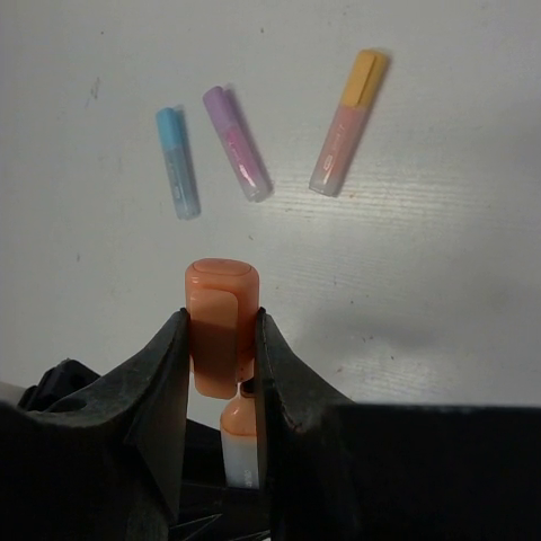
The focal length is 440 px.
Input: In the camera image, which way should you move to go from the purple-capped pen @ (254, 180) toward the yellow cap @ (371, 62), right or left?
Output: right
Input: From the camera's viewpoint, should the light blue pen @ (170, 129) be moved left or right to close the sideways gap to the purple-capped pen @ (254, 180)?
Output: right
Input: If you swept your eyes up from the bottom edge of the picture, which of the purple-capped pen @ (254, 180) or the yellow cap @ (371, 62) would you come to first?
Output: the purple-capped pen
Input: After exchanging the two side halves of this picture, would the left half contain the light blue pen @ (170, 129)?
Output: no
